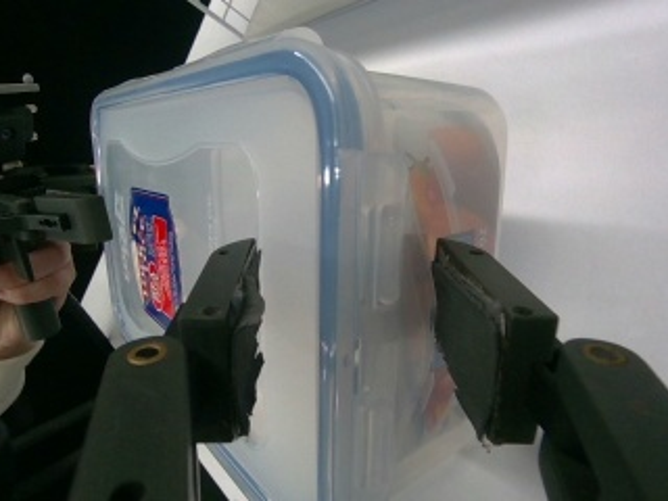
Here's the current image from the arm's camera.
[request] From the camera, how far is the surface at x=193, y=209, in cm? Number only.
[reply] 16.4
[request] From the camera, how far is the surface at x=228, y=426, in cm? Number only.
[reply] 6.8
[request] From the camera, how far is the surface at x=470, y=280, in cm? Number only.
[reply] 8.4
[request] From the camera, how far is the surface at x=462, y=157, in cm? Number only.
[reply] 11.3
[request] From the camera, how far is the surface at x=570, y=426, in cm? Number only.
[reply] 6.4
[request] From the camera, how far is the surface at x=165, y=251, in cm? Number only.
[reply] 19.2
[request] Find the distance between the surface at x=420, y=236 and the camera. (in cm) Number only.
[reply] 9.6
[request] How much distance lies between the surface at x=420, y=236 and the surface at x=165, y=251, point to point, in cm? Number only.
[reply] 13.2
